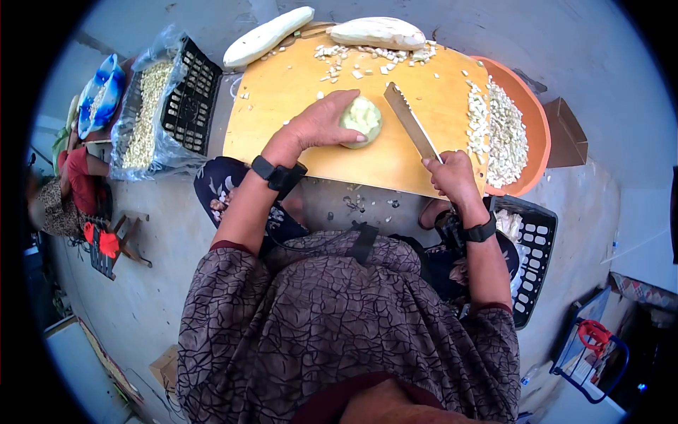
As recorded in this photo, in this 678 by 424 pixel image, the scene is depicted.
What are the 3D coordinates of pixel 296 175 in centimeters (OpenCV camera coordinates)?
(-9.7, -6.7, 33.7)

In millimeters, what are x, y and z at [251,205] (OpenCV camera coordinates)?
(-143, -14, 268)

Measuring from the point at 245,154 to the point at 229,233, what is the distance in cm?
21.8

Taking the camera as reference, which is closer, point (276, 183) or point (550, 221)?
point (276, 183)

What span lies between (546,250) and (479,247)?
0.592 metres

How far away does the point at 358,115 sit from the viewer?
33.8cm

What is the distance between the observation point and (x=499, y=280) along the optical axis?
28.9 cm

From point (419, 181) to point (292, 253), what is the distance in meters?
0.286

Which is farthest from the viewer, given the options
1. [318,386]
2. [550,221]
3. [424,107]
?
[550,221]

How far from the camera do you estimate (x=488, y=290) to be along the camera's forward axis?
29.0 cm

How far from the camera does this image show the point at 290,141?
27.5 centimetres

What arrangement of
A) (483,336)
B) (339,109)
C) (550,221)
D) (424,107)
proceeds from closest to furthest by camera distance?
(483,336)
(339,109)
(424,107)
(550,221)

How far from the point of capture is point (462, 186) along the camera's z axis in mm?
286

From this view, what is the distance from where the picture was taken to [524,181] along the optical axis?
0.620m

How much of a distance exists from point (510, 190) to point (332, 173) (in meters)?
0.597

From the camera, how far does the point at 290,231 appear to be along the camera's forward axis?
411 mm

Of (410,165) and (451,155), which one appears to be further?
(410,165)

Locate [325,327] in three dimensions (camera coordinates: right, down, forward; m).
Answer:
(-0.031, 0.111, 0.195)

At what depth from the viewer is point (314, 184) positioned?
72.1cm

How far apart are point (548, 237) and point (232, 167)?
97.9 centimetres

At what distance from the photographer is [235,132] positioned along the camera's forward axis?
39.6 cm

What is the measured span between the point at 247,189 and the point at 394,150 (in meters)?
0.288

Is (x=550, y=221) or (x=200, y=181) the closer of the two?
(x=200, y=181)
